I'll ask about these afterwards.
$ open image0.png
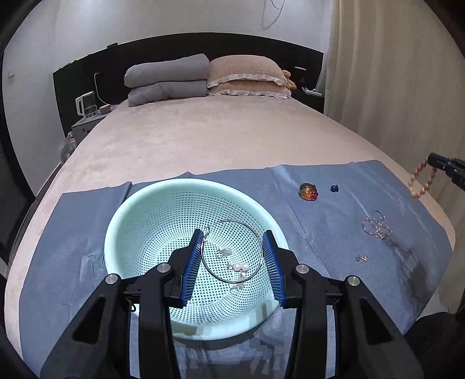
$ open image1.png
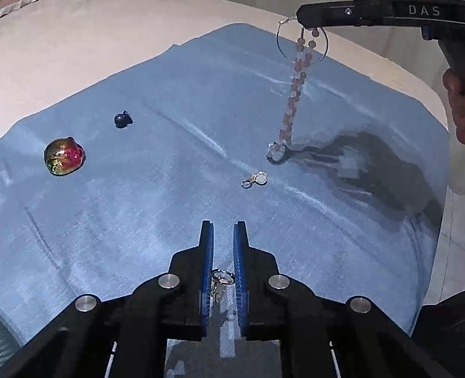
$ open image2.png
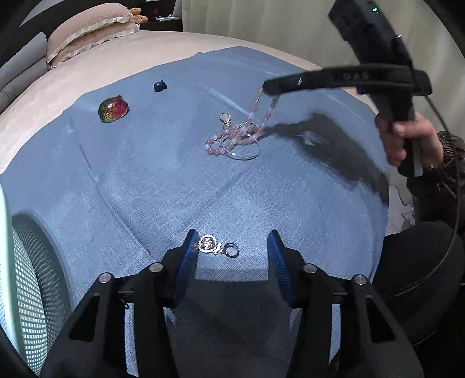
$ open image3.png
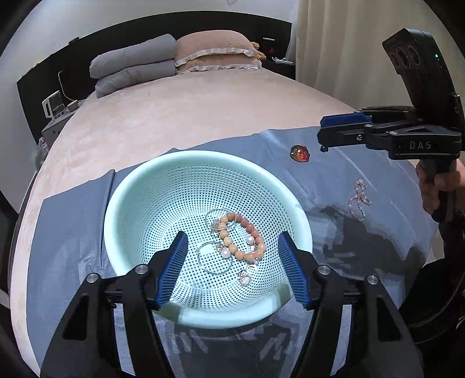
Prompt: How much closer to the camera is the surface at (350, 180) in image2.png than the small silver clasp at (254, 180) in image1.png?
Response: 8.1 centimetres

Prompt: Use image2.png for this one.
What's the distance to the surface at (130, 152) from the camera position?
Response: 15.8 centimetres

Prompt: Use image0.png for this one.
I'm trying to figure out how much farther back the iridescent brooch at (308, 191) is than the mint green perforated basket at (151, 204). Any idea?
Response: 14.8 centimetres

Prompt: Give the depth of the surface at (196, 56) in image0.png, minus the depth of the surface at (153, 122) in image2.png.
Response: 90.7 centimetres

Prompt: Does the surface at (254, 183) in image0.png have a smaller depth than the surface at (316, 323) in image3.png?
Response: No

